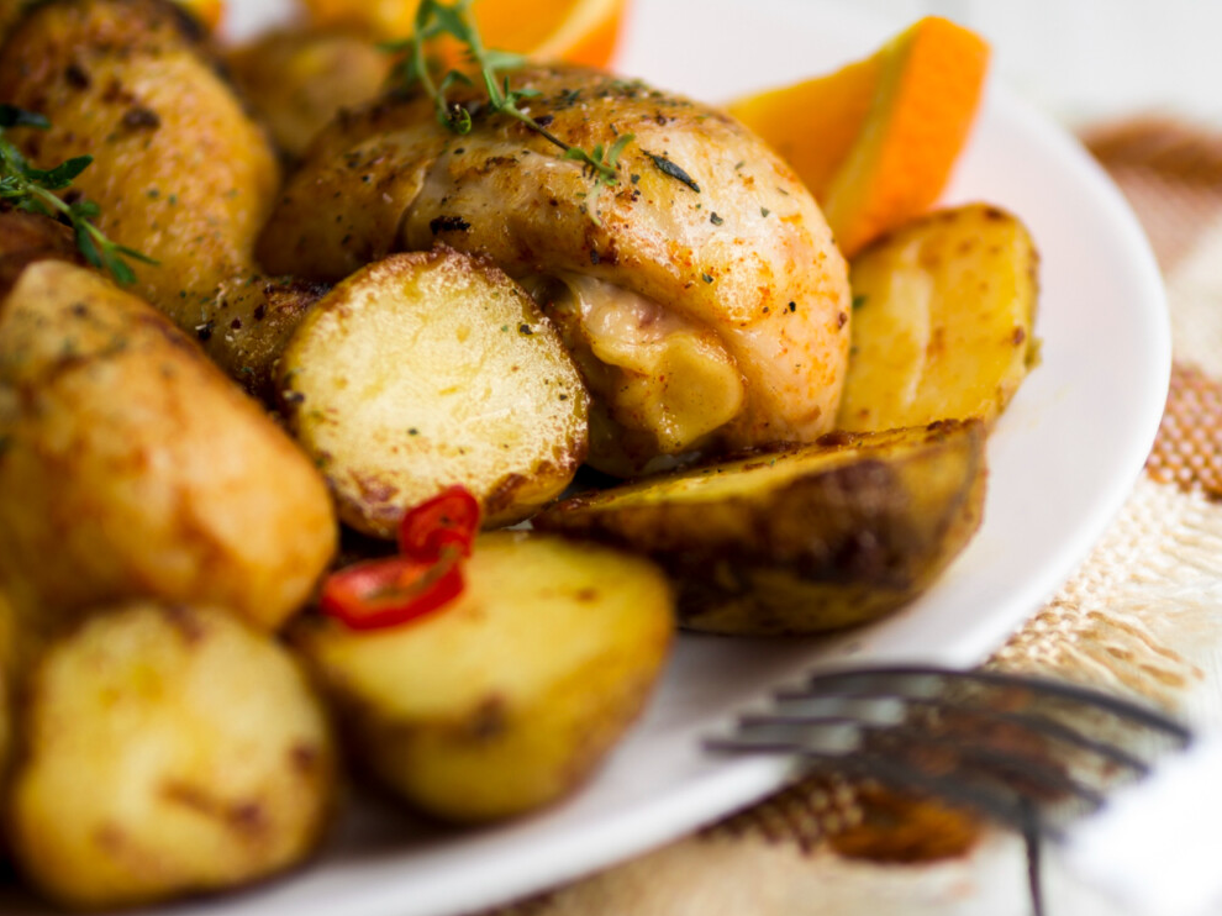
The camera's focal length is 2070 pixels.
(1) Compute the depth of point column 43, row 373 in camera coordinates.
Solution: Roughly 0.234 meters.
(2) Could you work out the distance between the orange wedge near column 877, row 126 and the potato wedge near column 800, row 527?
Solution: Roughly 0.104 meters.
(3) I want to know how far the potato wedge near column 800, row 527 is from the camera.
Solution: Roughly 0.243 meters.
